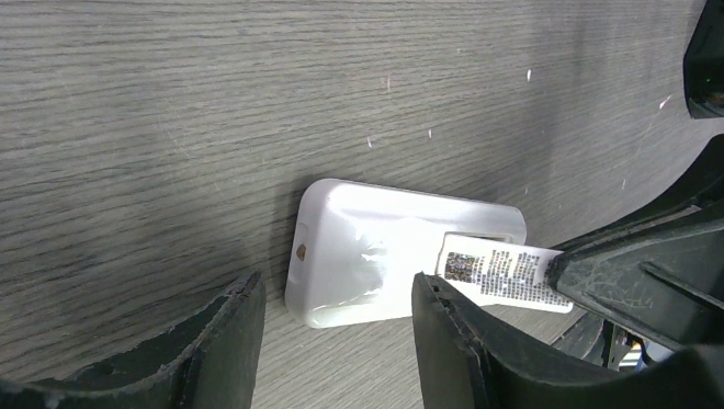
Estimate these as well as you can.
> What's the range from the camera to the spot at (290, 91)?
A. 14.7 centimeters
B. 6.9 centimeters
A.
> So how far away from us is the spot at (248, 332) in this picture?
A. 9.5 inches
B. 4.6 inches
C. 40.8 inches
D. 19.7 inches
B.
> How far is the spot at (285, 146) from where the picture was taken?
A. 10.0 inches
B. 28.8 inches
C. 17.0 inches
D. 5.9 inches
D.
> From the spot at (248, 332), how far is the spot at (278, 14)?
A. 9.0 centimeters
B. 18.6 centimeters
A.
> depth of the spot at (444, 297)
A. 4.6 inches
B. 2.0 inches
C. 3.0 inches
A.
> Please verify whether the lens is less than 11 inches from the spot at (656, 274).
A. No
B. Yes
B.
